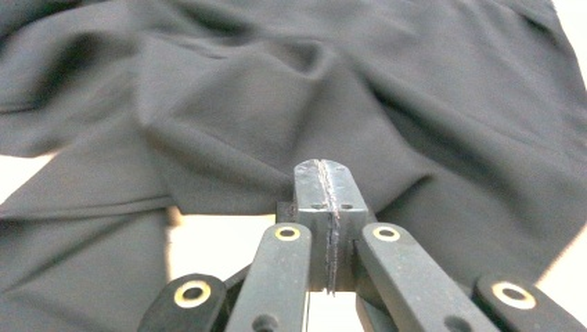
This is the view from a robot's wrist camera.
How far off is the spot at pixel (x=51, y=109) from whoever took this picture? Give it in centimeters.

22.0 cm.

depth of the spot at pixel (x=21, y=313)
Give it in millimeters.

135 mm.

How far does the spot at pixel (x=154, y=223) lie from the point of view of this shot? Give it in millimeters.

173 mm.

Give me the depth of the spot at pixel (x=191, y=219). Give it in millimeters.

176 mm.

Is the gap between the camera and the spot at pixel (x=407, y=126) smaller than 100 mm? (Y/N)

N.

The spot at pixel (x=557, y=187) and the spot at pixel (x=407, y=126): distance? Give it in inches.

3.7 in.

